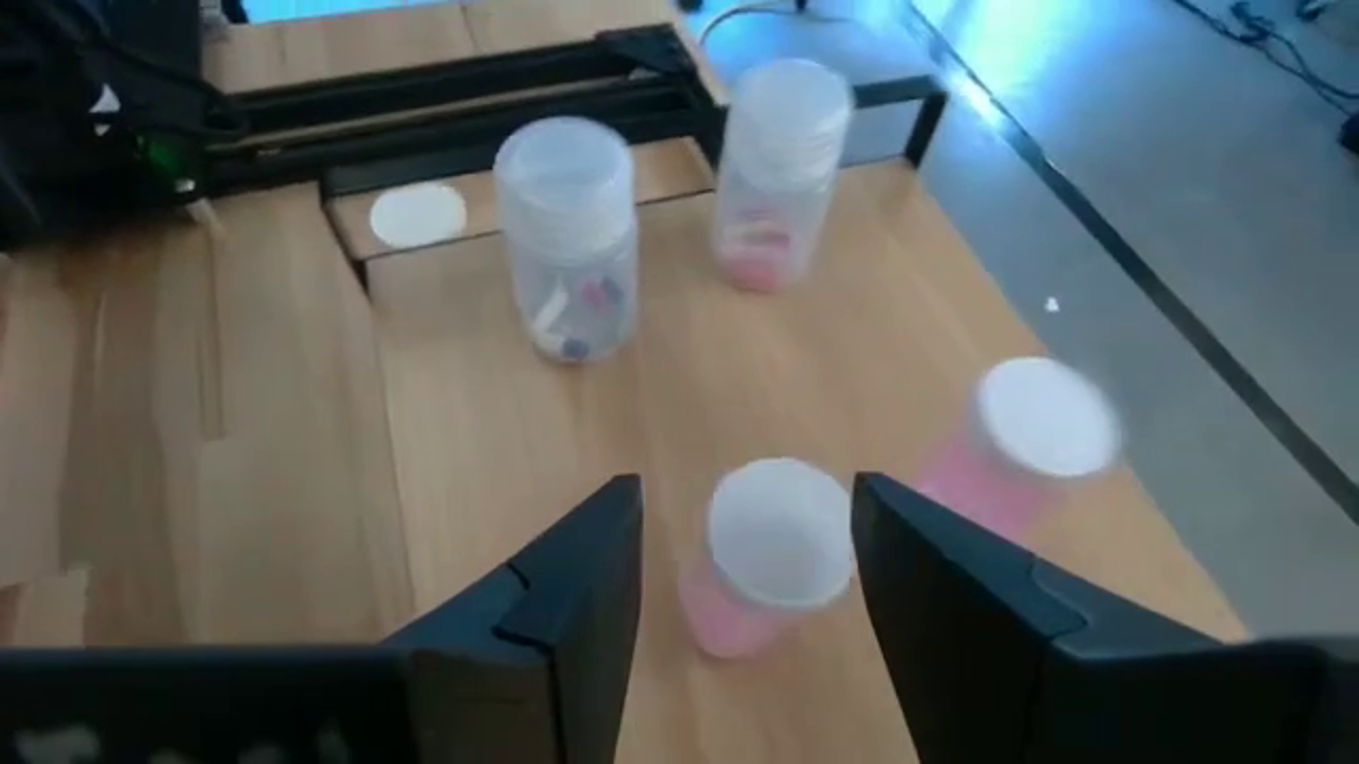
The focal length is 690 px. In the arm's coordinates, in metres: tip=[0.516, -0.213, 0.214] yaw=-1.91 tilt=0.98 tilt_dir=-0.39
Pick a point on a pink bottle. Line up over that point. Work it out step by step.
Pink bottle: pixel (769, 557)
Spot straight below the gripper: (752, 518)
Offset right in the image ≈ 0.003 m
Offset up in the image ≈ -0.005 m
Image right, in the arm's axes = (cos(yaw), sin(yaw)) = (cos(-1.91), sin(-1.91)) = (-0.333, -0.943)
Image up, in the arm's axes = (-sin(yaw), cos(yaw)) = (0.943, -0.333)
Move = offset right · image right + offset up · image up = 0.003 · (-0.333, -0.943) + (-0.005) · (0.943, -0.333) = (-0.006, -0.001) m
Goal = tip + move = (0.516, -0.213) + (-0.006, -0.001) = (0.510, -0.214) m
Length of the move = √((-0.006)² + (-0.001)²) = 0.006 m
Already lined up (within 0.02 m)? 0.006 < 0.02, so yes
